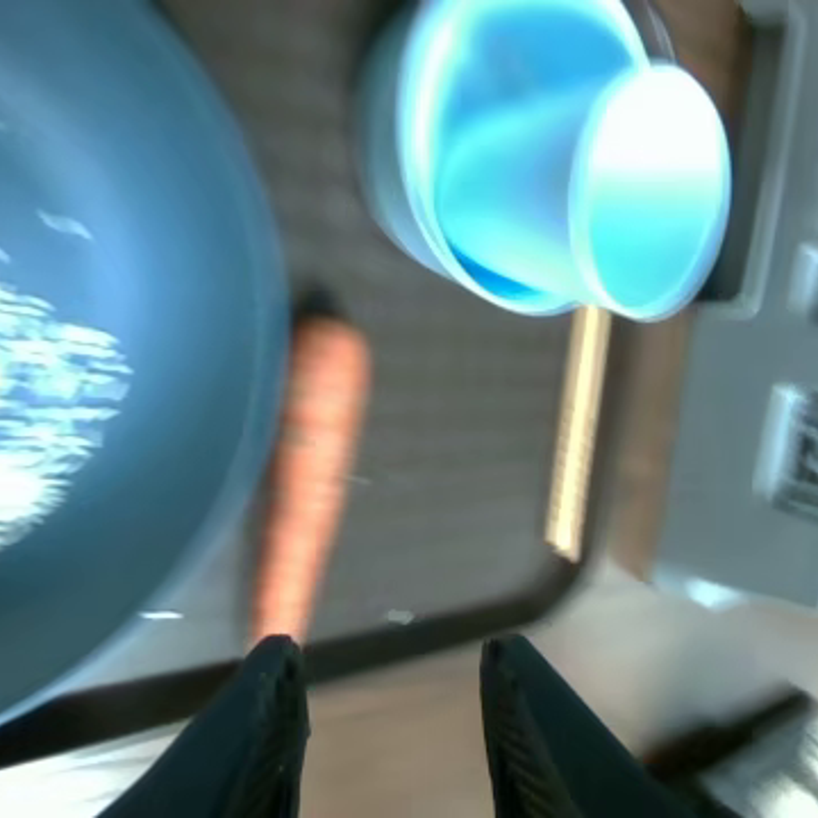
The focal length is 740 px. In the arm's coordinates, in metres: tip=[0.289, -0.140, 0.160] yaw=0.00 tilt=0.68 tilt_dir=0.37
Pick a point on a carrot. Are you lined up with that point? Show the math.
Carrot: at (330, 371)
Where the gripper would land, going straight down: (67, 421)
Error right in the image ≈ 0.080 m
Error up in the image ≈ 0.010 m
Image right, in the arm's axes = (cos(yaw), sin(yaw)) = (cos(0.00), sin(0.00)) = (1.000, 0.000)
Image up, in the arm's axes = (-sin(yaw), cos(yaw)) = (0.000, 1.000)
Move = error right × image right + error up × image up = 0.080 × (1.000, 0.000) + 0.010 × (0.000, 1.000) = (0.080, 0.010) m
Goal = tip + move = (0.289, -0.140) + (0.080, 0.010) = (0.369, -0.130) m
Length of the move = √(0.080² + 0.010²) = 0.081 m
Lined up (within 0.02 m)? 0.081 ≥ 0.02, so no
